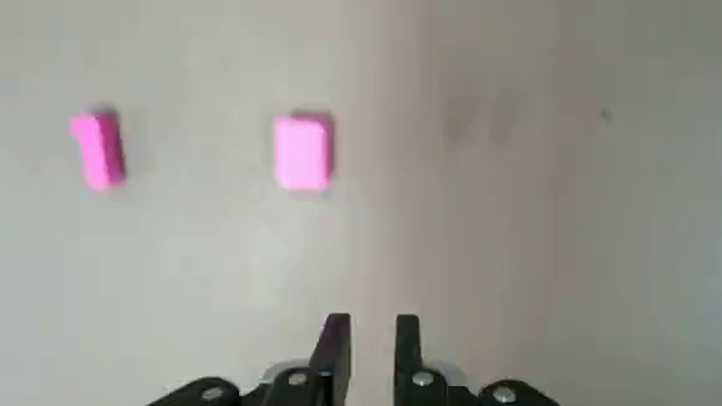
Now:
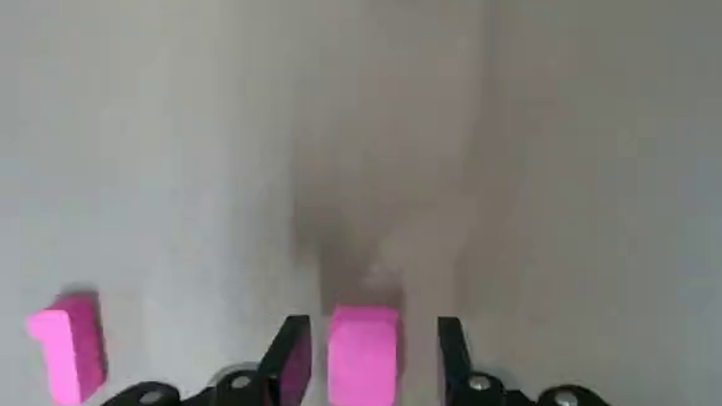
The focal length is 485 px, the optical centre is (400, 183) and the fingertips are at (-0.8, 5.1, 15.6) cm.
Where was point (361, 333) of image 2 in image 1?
[297, 136]
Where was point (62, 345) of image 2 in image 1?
[94, 144]
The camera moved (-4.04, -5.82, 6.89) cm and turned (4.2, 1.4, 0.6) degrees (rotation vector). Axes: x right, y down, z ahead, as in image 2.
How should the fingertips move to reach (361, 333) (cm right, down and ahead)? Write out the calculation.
Same point in image 1: (297, 136)
Lens distortion: small
Corrected for the turn = (297, 136) rotated by (-4.2, -1.4, -0.6) degrees = (285, 173)
Disparity in y = 173 - 333 = -160 px
Pixels from centre = 173 - 183 = -10 px
Depth = (focal length * move down - pixels from centre * move ahead) / disparity = (485 * (-5.82) - (-10) * 6.89) / (-160) = (-2822.7 - (-68.9)) / (-160) = -2753.8 / (-160) = 17.2 cm
Right of the camera = (x - centre x) * depth / focal length = (361 - 400) * 17.2 / 485 = -1.4 cm
Down from the camera = (y - centre y) * depth / focal length = (333 - 183) * 17.2 / 485 = 5.3 cm
From the fingertips = (right, down, depth) - fingertips = (-1.4, 5.3, 17.2) - (-0.8, 5.1, 15.6) = (-0.6, 0.2, 1.6) cm
Would closing now pinch that exact spot? no
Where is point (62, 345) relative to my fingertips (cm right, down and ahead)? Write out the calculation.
Same point in image 1: (94, 144)
Lens distortion: small
Corrected for the turn = (94, 144) rotated by (-4.2, -1.4, -0.6) degrees = (78, 183)
Disparity in y = 183 - 345 = -162 px
Pixels from centre = 183 - 183 = 0 px
Depth = (focal length * move down - pixels from centre * move ahead) / disparity = (485 * (-5.82) - 0 * 6.89) / (-162) = (-2822.7 - 0) / (-162) = -2822.7 / (-162) = 17.4 cm
Right of the camera ≈ -12.3 cm
Down from the camera ≈ 5.9 cm
From the fingertips = (right, down, depth) - fingertips = (-12.3, 5.9, 17.4) - (-0.8, 5.1, 15.6) = (-11.5, 0.8, 1.8) cm
Would closing now pinch that exact spot? no
